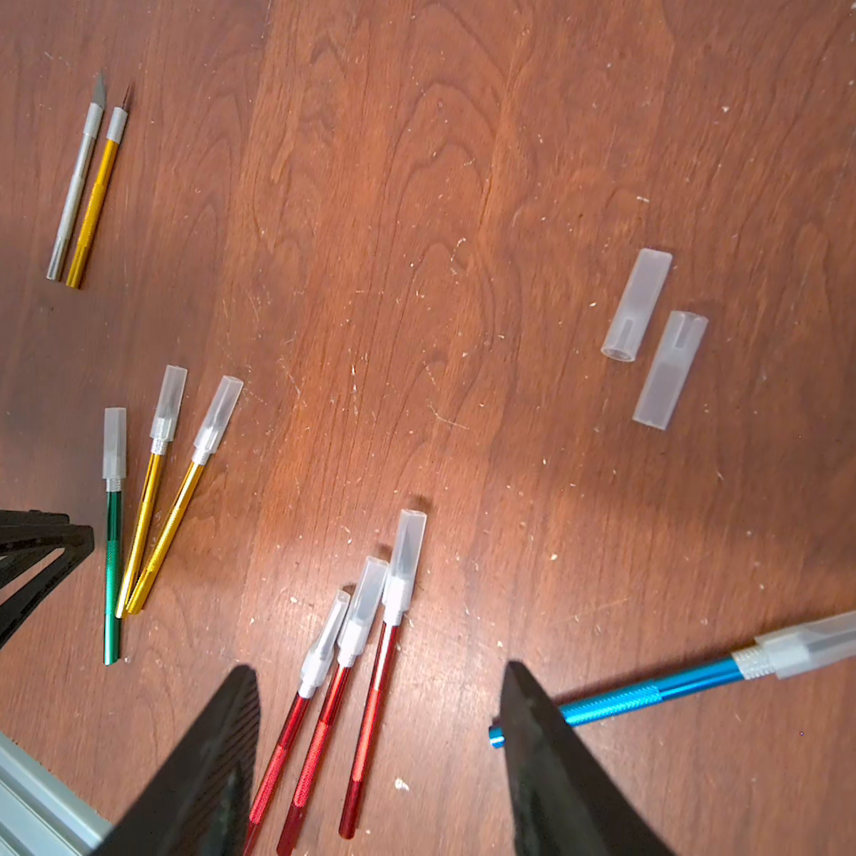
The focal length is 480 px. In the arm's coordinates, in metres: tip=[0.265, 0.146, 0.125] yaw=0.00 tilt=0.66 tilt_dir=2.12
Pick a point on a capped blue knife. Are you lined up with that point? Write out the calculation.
Capped blue knife: at (660, 685)
Spot straight below the gripper: (488, 573)
Gap right in the picture ≈ 0.063 m
Gap up in the picture ≈ -0.031 m
Picture right, in the arm's axes = (cos(yaw), sin(yaw)) = (cos(0.00), sin(0.00)) = (1.000, 0.000)
Picture up, in the arm's axes = (-sin(yaw), cos(yaw)) = (0.000, 1.000)
Move = gap right × picture right + gap up × picture up = 0.063 × (1.000, 0.000) + (-0.031) × (0.000, 1.000) = (0.063, -0.031) m
New position = tip + move = (0.265, 0.146) + (0.063, -0.031) = (0.328, 0.115) m
Distance to move = √(0.063² + (-0.031)²) = 0.070 m
Lined up (within 0.02 m)? 0.070 ≥ 0.02, so no
